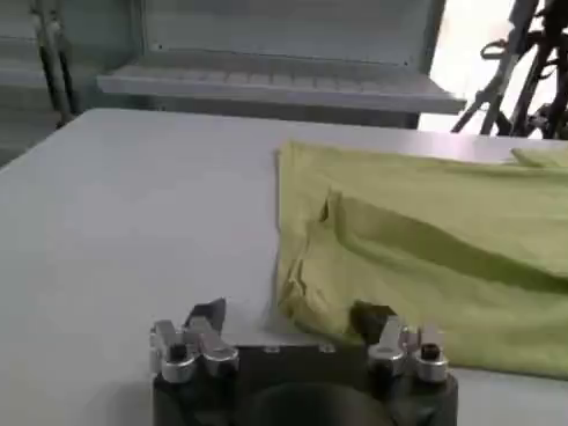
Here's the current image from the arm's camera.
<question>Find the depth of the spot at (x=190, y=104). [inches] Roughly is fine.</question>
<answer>Approximately 49 in.</answer>
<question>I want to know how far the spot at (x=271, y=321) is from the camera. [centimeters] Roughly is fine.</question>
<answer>Its depth is about 22 cm.</answer>
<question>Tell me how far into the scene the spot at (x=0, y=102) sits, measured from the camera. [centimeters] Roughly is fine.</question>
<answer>About 125 cm from the camera.</answer>
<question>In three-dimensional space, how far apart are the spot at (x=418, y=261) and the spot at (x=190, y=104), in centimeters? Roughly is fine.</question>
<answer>Around 111 cm.</answer>
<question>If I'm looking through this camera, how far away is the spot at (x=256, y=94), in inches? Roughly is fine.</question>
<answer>The camera is 37 in from the spot at (x=256, y=94).</answer>
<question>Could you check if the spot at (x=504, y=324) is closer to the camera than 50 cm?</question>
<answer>yes</answer>
